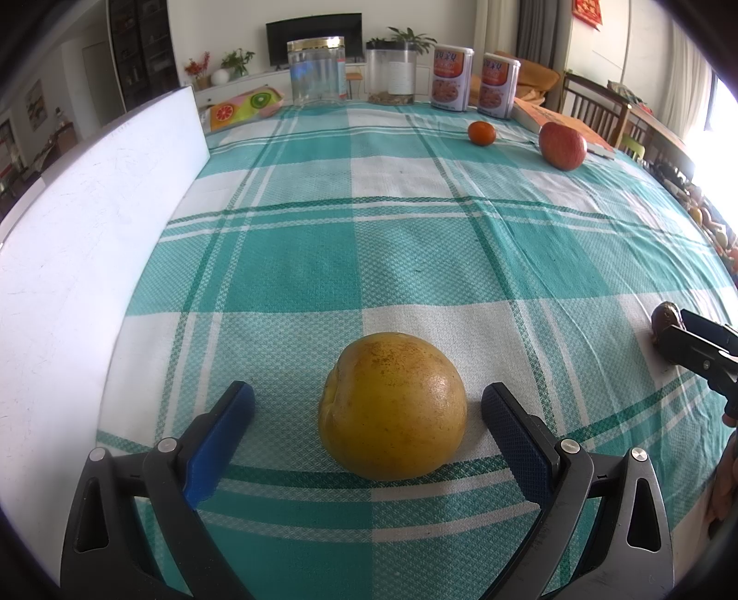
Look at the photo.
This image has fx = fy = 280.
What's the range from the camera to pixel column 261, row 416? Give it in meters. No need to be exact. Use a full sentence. Pixel column 261, row 416 lies at roughly 0.11 m from the camera.
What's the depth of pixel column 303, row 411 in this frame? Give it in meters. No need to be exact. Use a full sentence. Pixel column 303, row 411 has a depth from the camera of 0.11 m.
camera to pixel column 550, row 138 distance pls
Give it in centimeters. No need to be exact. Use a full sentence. The distance between the lens and pixel column 550, row 138 is 24 cm.
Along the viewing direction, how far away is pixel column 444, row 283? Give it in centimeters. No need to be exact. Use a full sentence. Pixel column 444, row 283 has a depth from the camera of 15 cm.
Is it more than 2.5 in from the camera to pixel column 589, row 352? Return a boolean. True
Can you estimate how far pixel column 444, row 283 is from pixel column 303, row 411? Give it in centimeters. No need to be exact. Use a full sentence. A string stretched from pixel column 303, row 411 to pixel column 444, row 283 would measure 10 cm.
